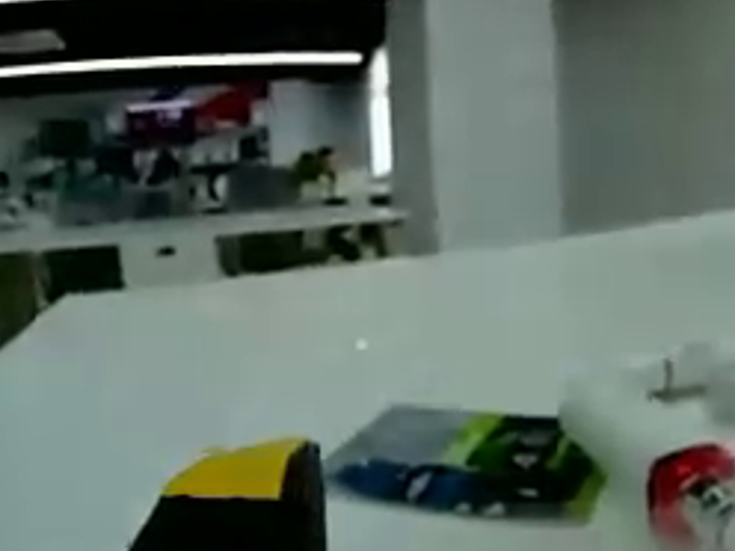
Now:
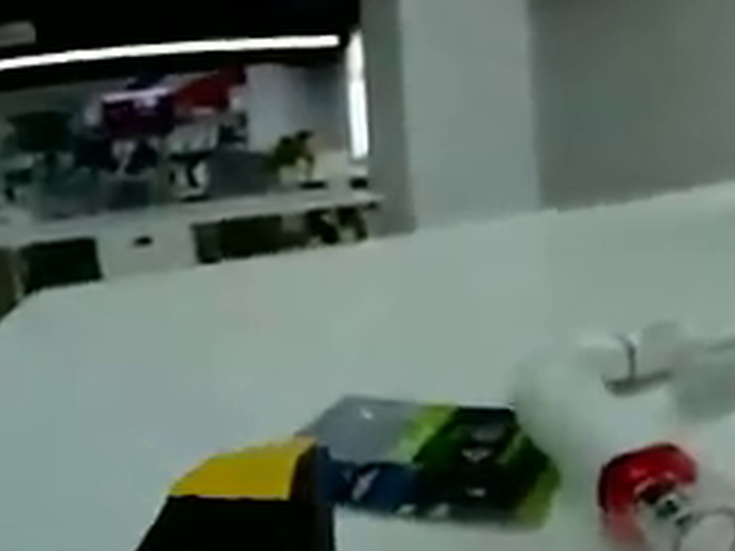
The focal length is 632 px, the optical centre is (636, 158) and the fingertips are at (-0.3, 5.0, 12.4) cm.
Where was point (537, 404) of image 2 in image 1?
[583, 412]
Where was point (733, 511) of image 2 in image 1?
out of view
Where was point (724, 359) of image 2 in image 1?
out of view
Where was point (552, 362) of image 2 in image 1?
[595, 376]
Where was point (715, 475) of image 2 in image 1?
out of view
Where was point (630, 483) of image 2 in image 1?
[677, 479]
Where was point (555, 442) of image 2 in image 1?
[601, 447]
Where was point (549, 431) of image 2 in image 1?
[595, 436]
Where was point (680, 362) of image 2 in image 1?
[714, 379]
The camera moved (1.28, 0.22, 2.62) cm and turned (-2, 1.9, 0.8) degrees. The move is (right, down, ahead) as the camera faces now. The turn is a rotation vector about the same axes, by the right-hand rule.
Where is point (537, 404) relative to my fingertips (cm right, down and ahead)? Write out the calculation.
Same point in image 1: (583, 412)
Lens distortion: too large to triangulate
Estimated depth ≈ 29.6 cm
Right of the camera ≈ -4.9 cm
Down from the camera ≈ 12.3 cm
Offset = (right, down, depth) - fingertips = (-4.9, 12.3, 29.6) - (-0.3, 5.0, 12.4) = (-4.6, 7.3, 17.2) cm
Is that point where the fingertips would close? no
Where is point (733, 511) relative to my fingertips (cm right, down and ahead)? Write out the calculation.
Same point in image 1: out of view, so can't triangulate
Estimated depth ≈ 19.2 cm
Right of the camera ≈ 3.3 cm
Down from the camera ≈ 12.2 cm
Offset = (right, down, depth) - fingertips = (3.3, 12.2, 19.2) - (-0.3, 5.0, 12.4) = (3.6, 7.2, 6.8) cm
Is that point where the fingertips would close? no
